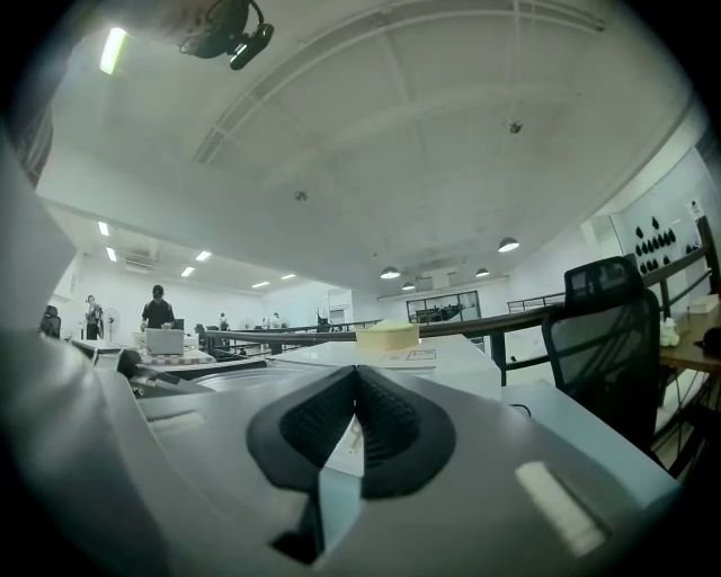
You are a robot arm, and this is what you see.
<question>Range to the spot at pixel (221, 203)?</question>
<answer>Depth: 2.076m.</answer>
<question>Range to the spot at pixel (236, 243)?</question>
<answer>Depth: 2.364m.</answer>
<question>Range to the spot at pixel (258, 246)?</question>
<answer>Depth: 2.681m.</answer>
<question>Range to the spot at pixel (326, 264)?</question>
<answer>Depth: 4.001m.</answer>
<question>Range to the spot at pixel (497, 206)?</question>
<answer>Depth: 2.972m.</answer>
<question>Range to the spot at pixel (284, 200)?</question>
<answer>Depth: 2.928m.</answer>
